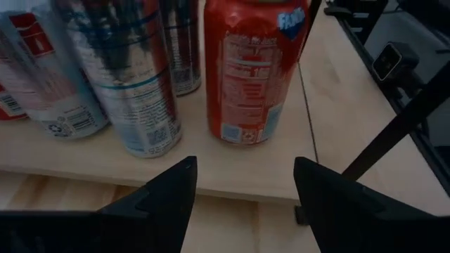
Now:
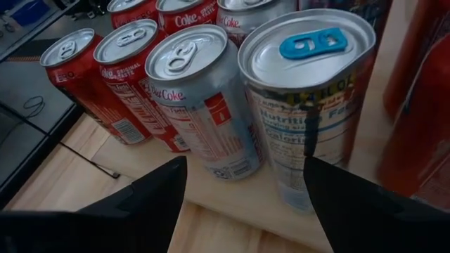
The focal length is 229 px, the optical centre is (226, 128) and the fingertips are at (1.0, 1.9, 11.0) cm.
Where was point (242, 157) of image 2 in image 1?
[80, 106]
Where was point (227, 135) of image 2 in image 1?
[51, 71]
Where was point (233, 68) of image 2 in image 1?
out of view
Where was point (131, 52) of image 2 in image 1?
out of view
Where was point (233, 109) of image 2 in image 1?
[55, 41]
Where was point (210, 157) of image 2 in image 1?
[38, 103]
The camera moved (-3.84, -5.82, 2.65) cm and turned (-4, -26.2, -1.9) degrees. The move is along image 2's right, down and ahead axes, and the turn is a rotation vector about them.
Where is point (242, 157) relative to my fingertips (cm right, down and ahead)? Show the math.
In image 1: (80, 106)
Lens distortion: small
With the camera's turn undone = (80, 106) rotated by (4, 26.2, 1.9) degrees = (201, 92)
Disparity in y = 92 - 157 = -65 px
Pixels from centre = 92 - 128 = -36 px
Depth = (focal length × move down - pixels from centre × move ahead) / disparity = (229 × (-5.82) - (-36) × 2.65) / (-65) = (-1332.78 - (-95.4)) / (-65) = -1237.38 / (-65) = 19.0 cm
Right of the camera = (x - centre x) × depth / focal length = (242 - 226) × 19.0 / 229 = 1.3 cm
Down from the camera = (y - centre y) × depth / focal length = (157 - 128) × 19.0 / 229 = 2.4 cm
Offset = (right, down, depth) - fingertips = (1.3, 2.4, 19.0) - (1.0, 1.9, 11.0) = (0.3, 0.5, 8.0) cm
Between the fingers? no
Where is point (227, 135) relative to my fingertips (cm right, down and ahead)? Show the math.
In image 1: (51, 71)
Lens distortion: small
With the camera's turn undone = (51, 71) rotated by (4, 26.2, 1.9) degrees = (181, 63)
Disparity in y = 63 - 135 = -72 px
Pixels from centre = 63 - 128 = -65 px
Depth = (focal length × move down - pixels from centre × move ahead) / disparity = (229 × (-5.82) - (-65) × 2.65) / (-72) = (-1332.78 - (-172.25)) / (-72) = -1160.53 / (-72) = 16.1 cm
Right of the camera = (x - centre x) × depth / focal length = (227 - 226) × 16.1 / 229 = 0.1 cm
Down from the camera = (y - centre y) × depth / focal length = (135 - 128) × 16.1 / 229 = 0.5 cm
Offset = (right, down, depth) - fingertips = (0.1, 0.5, 16.1) - (1.0, 1.9, 11.0) = (-0.9, -1.4, 5.1) cm
Between the fingers? no
